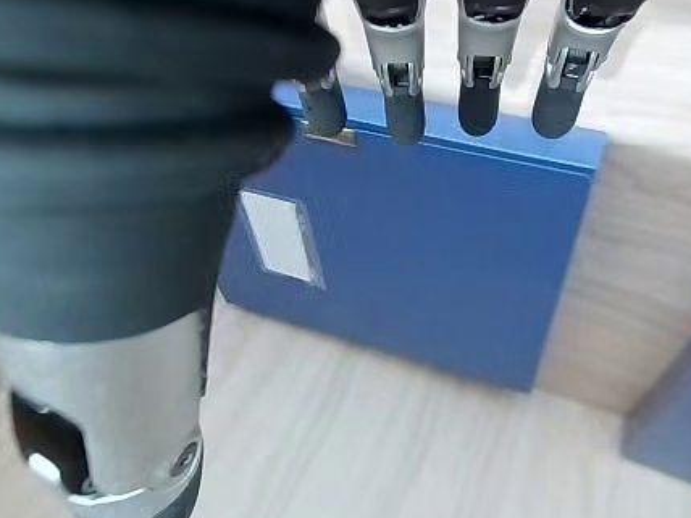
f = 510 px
[request] camera to the surface at (656, 213) distance pls
Use m. No need to be exact.
[reply] Depth: 0.29 m.
[request] How far does the surface at (528, 171) lie from the point of view of this shot? Use m. No need to be exact.
[reply] I'd say 0.26 m.
[request] Which one is deeper in the image, the surface at (530, 250) or the surface at (146, 371)?
[reply] The surface at (530, 250) is more distant.
[request] How do the surface at (670, 265) and the surface at (489, 462) compare, which is closer to the camera?
[reply] Should be the surface at (670, 265).
[request] How much distance separates the camera from the surface at (20, 125)? Use m. No need to be exact.
[reply] 0.05 m.
